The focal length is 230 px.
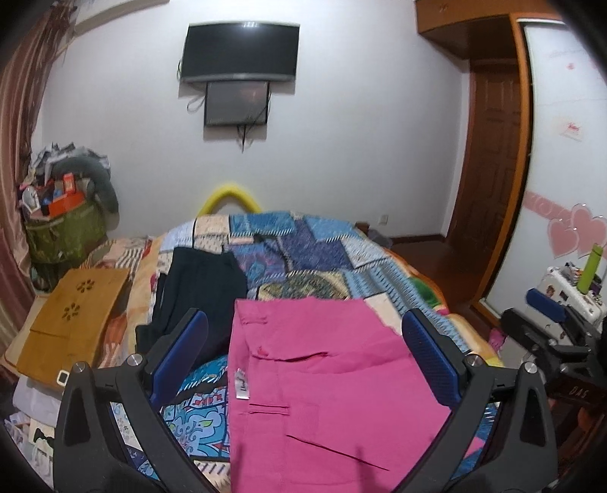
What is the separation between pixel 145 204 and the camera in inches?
53.44

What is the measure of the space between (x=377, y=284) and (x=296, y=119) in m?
1.27

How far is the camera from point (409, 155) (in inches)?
70.06

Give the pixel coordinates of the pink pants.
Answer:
[323,383]

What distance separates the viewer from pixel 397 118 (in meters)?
1.59

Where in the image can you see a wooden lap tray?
(72, 315)

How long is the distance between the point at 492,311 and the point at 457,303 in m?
0.30

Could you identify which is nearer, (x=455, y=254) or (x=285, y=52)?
(x=285, y=52)

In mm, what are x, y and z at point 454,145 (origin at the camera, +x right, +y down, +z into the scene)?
(1521, -1002, 1863)

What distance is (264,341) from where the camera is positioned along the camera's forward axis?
1.203ft

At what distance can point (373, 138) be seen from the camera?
1629mm

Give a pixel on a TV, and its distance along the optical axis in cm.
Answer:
(239, 51), 104.0 cm

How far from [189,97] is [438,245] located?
102.18 inches

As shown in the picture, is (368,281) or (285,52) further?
(285,52)

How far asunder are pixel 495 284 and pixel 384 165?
4.109 ft

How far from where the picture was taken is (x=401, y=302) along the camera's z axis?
1.791 feet

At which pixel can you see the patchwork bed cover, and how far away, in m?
(304, 262), 0.748 m

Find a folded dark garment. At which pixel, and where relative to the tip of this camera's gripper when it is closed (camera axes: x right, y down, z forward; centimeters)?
(201, 288), offset (-24.3, 7.0, 37.6)

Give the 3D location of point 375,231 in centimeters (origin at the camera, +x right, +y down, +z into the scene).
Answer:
(57.6, -10.1, 183.4)

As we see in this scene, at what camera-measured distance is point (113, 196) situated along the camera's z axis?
1.18 meters

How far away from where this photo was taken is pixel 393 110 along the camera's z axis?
155.8 centimetres

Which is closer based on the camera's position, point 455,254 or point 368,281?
point 368,281
